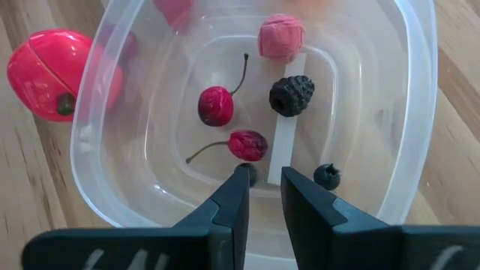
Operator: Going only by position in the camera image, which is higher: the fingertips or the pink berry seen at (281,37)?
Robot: The pink berry seen at (281,37).
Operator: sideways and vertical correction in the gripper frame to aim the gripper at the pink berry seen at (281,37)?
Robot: Right 1 cm / up 6 cm.
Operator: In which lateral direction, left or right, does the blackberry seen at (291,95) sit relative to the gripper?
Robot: Right.
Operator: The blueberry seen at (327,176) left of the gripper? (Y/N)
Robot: N.
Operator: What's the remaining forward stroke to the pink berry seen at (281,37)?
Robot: 6 cm.
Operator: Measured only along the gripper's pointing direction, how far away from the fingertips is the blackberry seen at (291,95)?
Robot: 4 cm.
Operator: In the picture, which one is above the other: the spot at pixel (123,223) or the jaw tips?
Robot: The jaw tips.
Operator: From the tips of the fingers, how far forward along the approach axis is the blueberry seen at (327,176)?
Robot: 3 cm.
